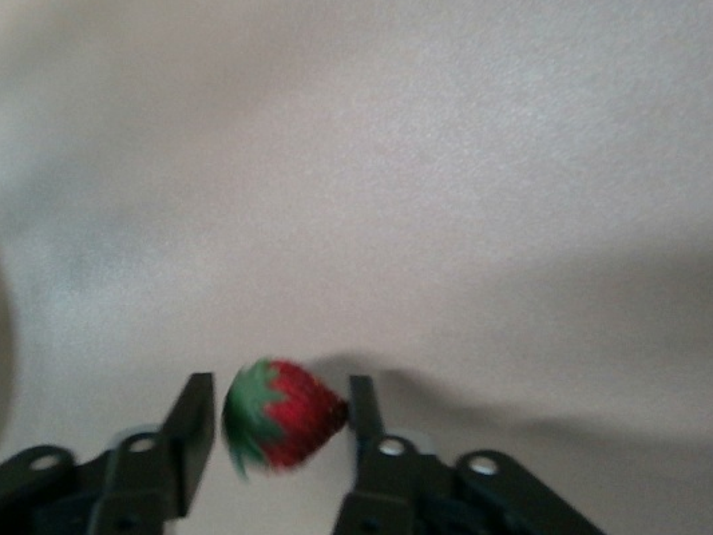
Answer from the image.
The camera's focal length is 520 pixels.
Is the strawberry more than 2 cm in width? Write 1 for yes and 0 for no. 1
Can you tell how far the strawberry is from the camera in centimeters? about 13.8 cm
